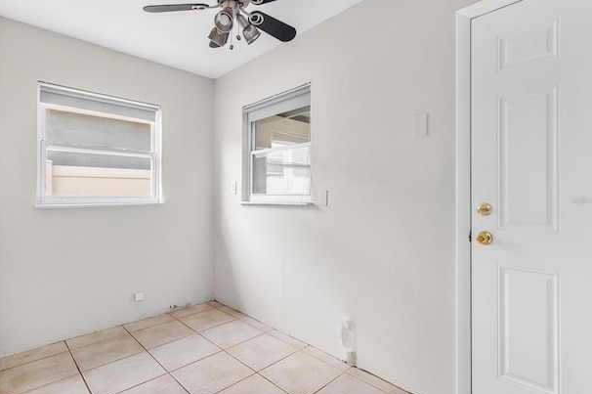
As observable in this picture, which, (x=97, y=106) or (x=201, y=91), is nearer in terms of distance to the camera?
(x=97, y=106)

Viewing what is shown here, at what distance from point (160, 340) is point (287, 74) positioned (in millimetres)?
2429

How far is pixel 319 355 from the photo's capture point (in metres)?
2.24

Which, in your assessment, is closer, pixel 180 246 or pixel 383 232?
pixel 383 232

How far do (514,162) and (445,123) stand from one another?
1.25ft

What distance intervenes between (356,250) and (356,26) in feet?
4.96

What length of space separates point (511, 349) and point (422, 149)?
1.09 metres

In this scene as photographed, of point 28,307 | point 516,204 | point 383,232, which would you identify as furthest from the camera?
point 28,307

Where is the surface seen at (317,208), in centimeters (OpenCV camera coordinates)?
(17, 9, 234)

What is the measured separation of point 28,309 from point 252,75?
8.70 feet

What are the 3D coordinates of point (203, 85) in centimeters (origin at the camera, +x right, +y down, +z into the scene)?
(-101, -121, 335)

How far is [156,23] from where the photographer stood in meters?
2.32

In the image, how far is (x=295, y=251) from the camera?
8.28 feet

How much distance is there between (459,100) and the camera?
1.60 meters

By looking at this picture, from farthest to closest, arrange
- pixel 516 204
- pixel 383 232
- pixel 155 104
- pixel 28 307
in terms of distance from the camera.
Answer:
1. pixel 155 104
2. pixel 28 307
3. pixel 383 232
4. pixel 516 204

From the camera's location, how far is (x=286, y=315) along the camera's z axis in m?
2.61

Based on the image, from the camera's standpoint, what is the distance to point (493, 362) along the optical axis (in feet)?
4.94

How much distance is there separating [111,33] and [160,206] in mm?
1517

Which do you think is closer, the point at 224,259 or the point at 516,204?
the point at 516,204

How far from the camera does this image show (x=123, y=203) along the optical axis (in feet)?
9.16

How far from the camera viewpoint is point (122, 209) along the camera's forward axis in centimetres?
279

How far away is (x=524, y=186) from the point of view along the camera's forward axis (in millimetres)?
1425

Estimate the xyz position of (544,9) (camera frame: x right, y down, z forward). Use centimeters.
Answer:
(111, -84, 138)
